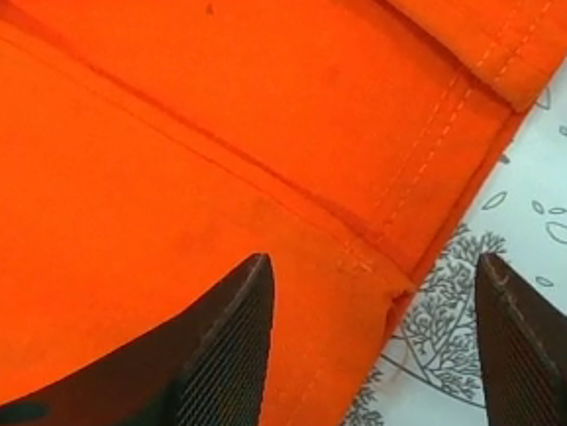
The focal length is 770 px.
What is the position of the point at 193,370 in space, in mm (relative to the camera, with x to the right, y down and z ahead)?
(-10, 18, 93)

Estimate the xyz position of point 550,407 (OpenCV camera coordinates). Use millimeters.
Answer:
(29, 21, 81)

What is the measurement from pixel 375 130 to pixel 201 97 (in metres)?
0.052

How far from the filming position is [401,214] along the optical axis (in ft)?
0.686

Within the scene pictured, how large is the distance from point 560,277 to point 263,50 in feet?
0.339

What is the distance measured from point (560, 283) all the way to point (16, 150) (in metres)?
0.161

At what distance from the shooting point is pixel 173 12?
0.225m

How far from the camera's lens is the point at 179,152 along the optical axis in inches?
8.84

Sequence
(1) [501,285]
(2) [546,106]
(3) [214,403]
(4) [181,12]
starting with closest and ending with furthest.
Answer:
(3) [214,403] → (1) [501,285] → (2) [546,106] → (4) [181,12]

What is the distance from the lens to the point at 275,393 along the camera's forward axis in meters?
0.221

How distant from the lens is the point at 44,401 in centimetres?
8.4

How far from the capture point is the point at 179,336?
0.105m

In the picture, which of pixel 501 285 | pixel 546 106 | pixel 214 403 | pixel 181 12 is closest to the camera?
pixel 214 403

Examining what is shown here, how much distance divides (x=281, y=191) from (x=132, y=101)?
0.051 meters

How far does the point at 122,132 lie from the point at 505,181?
0.360 ft

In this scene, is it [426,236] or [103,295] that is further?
[103,295]

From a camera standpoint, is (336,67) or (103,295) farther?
(103,295)

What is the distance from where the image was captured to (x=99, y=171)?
0.232 m

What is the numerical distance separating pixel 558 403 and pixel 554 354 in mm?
15

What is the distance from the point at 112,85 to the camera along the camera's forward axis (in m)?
0.228

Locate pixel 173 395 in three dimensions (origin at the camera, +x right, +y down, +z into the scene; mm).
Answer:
(-11, 19, 85)

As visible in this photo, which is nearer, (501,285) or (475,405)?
(501,285)

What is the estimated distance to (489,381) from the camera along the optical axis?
0.130 m
